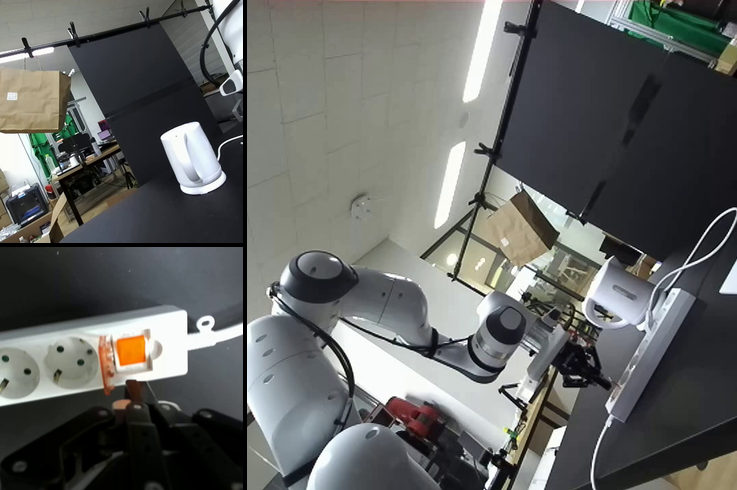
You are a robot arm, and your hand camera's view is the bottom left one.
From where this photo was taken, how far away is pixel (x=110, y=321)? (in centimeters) 17.1 cm.
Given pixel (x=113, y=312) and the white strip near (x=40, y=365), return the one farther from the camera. Pixel (x=113, y=312).
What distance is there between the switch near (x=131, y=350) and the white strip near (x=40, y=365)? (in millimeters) 64 mm.
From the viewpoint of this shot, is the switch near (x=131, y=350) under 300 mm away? Yes.
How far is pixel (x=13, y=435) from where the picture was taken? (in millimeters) 223 mm.
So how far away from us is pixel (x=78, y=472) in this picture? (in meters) 0.105 m.
